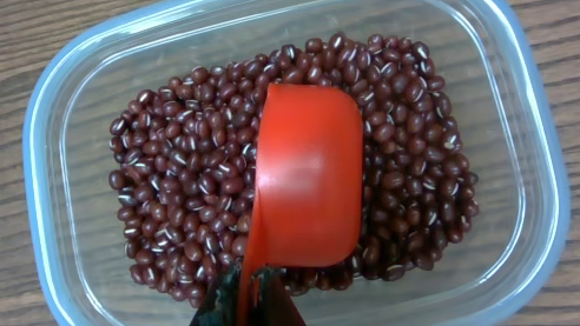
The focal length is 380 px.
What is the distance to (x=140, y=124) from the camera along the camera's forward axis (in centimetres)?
14.1

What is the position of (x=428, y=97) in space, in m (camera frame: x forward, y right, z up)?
(0.141, 0.049, 0.024)

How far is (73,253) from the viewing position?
0.618 ft

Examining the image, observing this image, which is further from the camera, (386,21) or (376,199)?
(386,21)

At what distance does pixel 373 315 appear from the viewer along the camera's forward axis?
0.172 meters

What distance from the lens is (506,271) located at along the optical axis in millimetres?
177

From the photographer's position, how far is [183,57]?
0.618 feet

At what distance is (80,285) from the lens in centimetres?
18.7

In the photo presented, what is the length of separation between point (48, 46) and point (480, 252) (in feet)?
0.790

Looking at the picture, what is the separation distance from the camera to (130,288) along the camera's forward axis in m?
0.186

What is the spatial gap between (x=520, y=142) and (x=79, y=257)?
21.9 centimetres

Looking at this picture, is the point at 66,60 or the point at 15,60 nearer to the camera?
the point at 66,60

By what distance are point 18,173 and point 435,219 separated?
20.3 cm

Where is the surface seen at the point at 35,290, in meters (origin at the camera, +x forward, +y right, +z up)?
(0.188, -0.131, -0.066)

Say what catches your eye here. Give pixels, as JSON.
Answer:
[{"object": "red scoop", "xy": [310, 178]}, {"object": "clear plastic tub", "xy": [60, 119]}]

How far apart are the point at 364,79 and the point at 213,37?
85 millimetres

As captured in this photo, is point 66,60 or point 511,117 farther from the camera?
point 511,117

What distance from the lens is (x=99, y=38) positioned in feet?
0.380
